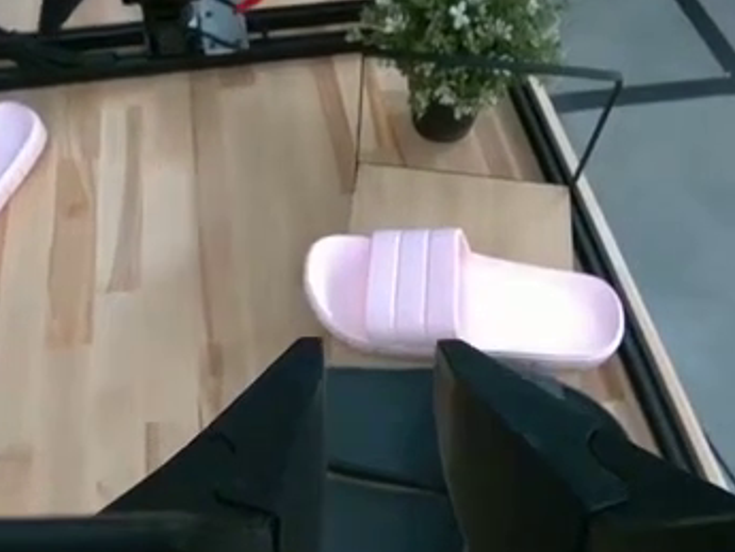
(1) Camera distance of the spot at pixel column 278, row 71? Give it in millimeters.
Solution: roughly 782 mm
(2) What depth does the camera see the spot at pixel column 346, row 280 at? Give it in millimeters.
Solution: roughly 543 mm
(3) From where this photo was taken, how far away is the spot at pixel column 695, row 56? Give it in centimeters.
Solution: roughly 215.2 cm
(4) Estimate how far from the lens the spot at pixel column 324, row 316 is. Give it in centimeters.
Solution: roughly 54.0 cm
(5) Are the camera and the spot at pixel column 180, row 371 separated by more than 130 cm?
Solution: no
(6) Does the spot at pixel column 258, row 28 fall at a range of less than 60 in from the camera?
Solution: yes
